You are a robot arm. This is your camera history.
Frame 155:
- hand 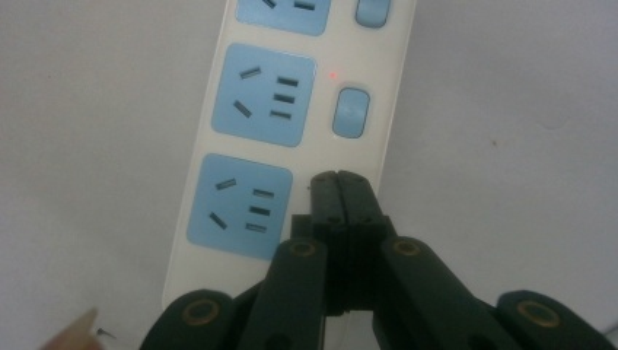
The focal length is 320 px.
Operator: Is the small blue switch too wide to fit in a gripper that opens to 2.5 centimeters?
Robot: no
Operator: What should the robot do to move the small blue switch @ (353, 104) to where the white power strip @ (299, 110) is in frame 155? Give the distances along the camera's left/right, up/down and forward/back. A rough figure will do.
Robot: 2 centimeters to the left, 0 centimeters down and 0 centimeters forward
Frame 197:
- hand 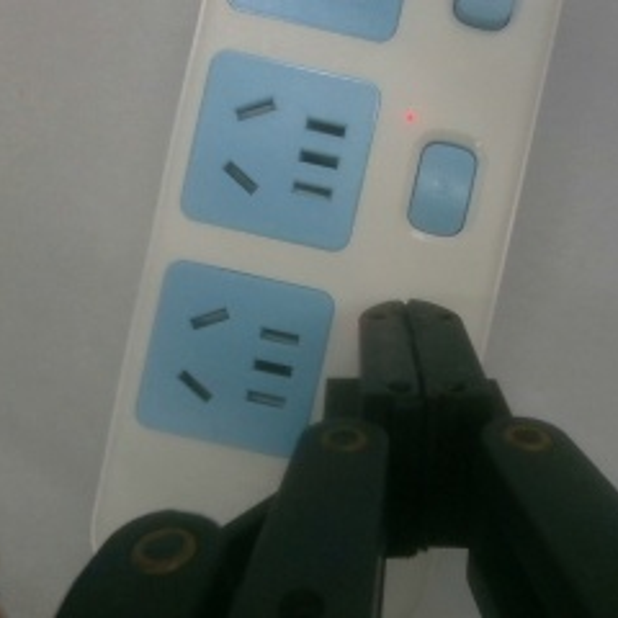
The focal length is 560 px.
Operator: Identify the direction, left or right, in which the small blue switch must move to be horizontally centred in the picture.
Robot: left
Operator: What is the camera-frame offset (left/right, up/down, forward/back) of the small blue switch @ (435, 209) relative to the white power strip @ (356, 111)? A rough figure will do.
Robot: 2 centimeters to the right, 2 centimeters down and 0 centimeters forward
